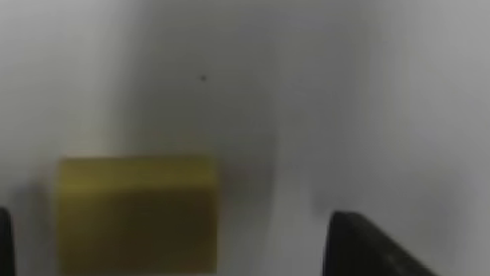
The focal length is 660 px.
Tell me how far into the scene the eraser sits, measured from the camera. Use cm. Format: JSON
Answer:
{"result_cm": 12.5}
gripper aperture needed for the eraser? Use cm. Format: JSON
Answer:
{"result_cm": 3.1}
